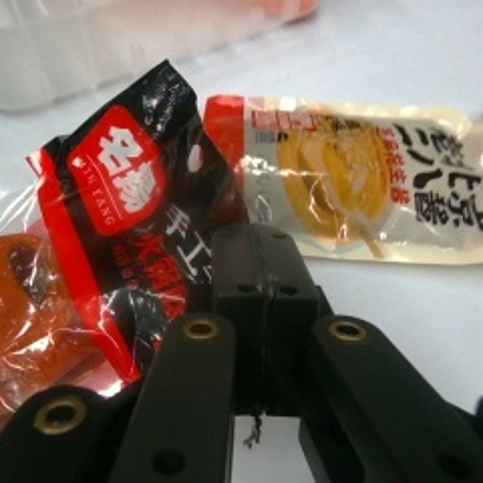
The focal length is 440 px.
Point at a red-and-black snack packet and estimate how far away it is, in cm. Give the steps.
Position in the image: (137, 194)
Endpoints: (60, 263), (233, 181)
Size in pixels = sqrt((233 - 60)^2 + (263 - 181)^2) = 191 px
Real size: about 5.6 cm
Depth = focal length * real size / size in pixels = 440 * 5.6 / 191 = 12.9 cm
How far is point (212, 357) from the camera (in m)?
0.07
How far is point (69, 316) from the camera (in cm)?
11.7
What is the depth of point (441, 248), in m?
0.18
